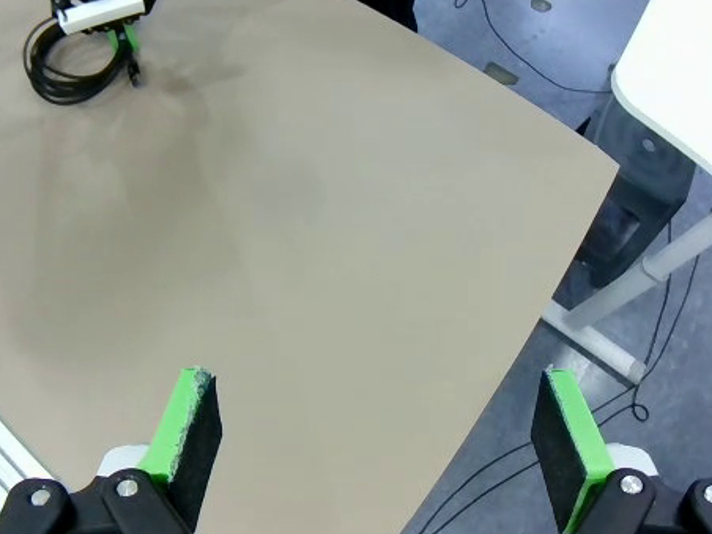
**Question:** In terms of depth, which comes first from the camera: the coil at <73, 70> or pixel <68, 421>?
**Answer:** Pixel <68, 421>

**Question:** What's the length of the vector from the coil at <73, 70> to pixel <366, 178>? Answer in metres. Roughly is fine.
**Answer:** Approximately 0.37 m

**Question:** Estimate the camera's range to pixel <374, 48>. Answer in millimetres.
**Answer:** Approximately 615 mm

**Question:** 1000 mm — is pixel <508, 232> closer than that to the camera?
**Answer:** Yes

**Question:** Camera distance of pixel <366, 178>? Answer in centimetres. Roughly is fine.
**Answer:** Approximately 55 cm

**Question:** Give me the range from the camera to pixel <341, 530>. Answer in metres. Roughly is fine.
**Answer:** Approximately 0.44 m

